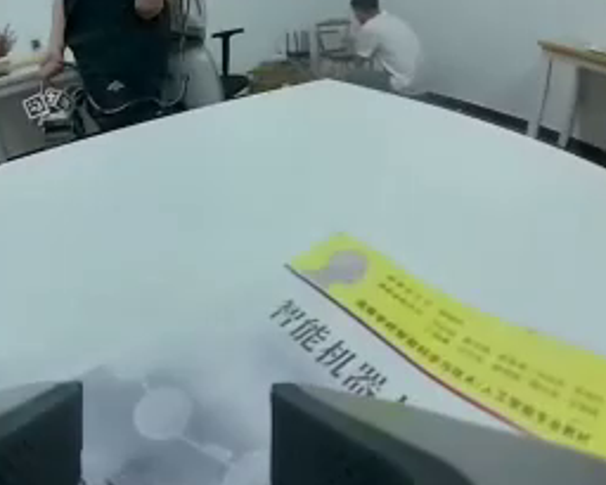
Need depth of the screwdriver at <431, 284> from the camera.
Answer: The camera can't see the screwdriver from here.
